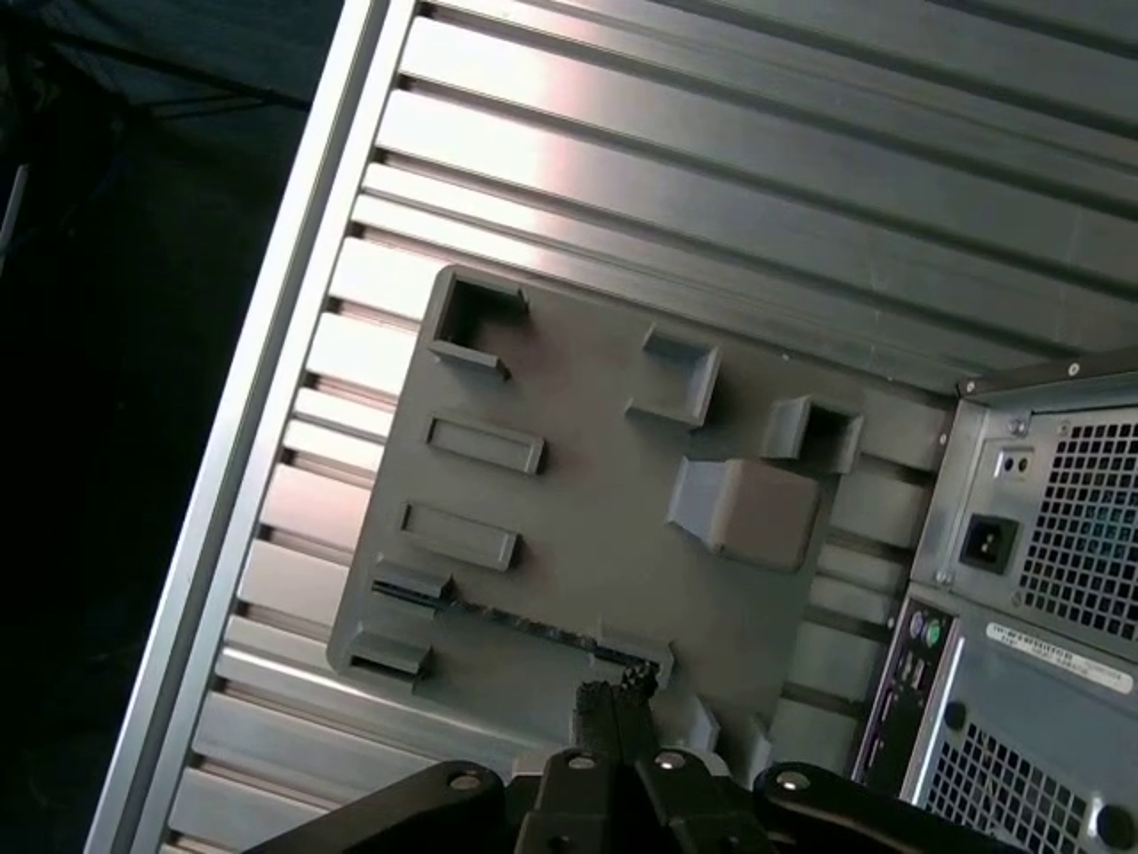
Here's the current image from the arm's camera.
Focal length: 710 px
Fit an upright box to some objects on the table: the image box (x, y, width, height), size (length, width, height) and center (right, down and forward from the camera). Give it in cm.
- gray plastic fixture board: [329, 267, 535, 503], [21.4, 20.9, 14.5], [1.2, 4.4, 27.5] cm

